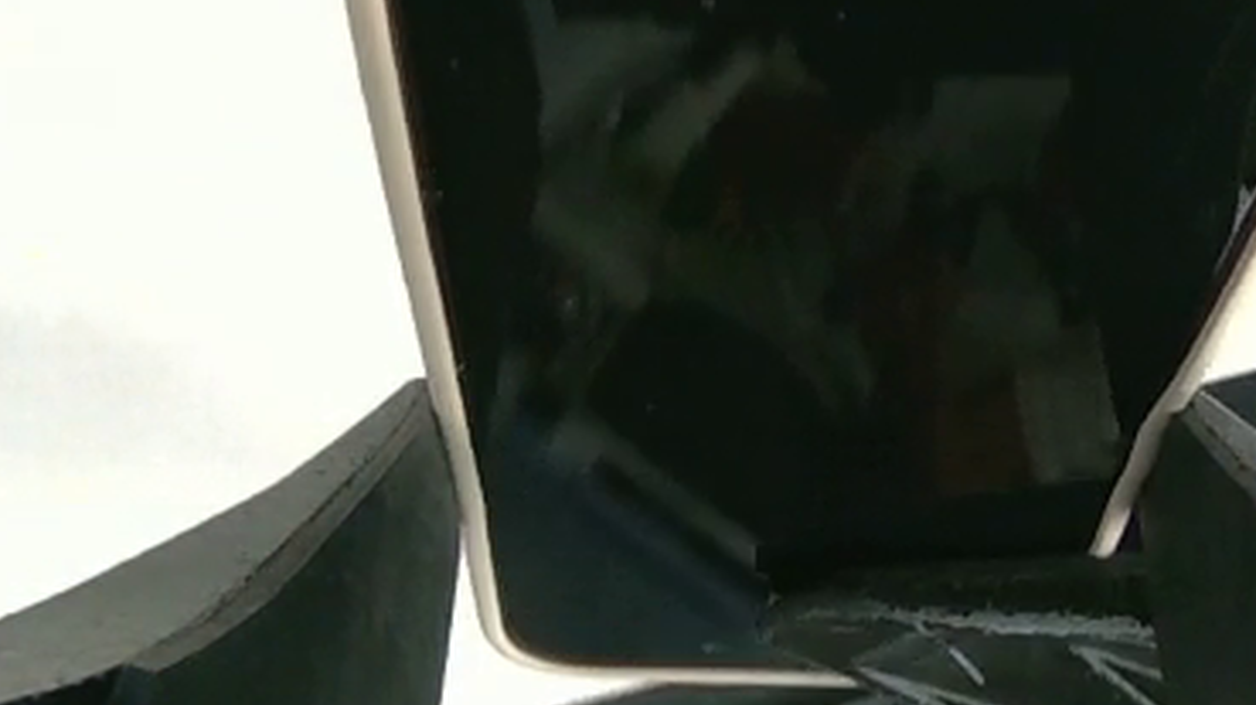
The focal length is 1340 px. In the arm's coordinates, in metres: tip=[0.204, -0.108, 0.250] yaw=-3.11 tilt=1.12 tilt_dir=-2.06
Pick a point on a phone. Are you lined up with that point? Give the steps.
Phone: at (859, 28)
Going straight down, the gripper lands at: (818, 407)
Offset right in the picture ≈ -0.038 m (measured parallel to the ground, though from here the point appears right of the landing spot)
Offset up in the picture ≈ 0.033 m
Picture right, in the arm's axes = (cos(yaw), sin(yaw)) = (cos(-3.11), sin(-3.11)) = (-1.000, -0.032)
Picture up, in the arm's axes = (-sin(yaw), cos(yaw)) = (0.032, -1.000)
Move = offset right * picture right + offset up * picture up = -0.038 * (-1.000, -0.032) + 0.033 * (0.032, -1.000) = (0.039, -0.032) m
New position = tip + move = (0.204, -0.108) + (0.039, -0.032) = (0.243, -0.140) m
Length of the move = sqrt(0.039^2 + (-0.032)^2) = 0.050 m
Lined up (within 0.02 m)? 0.050 >= 0.02, so no
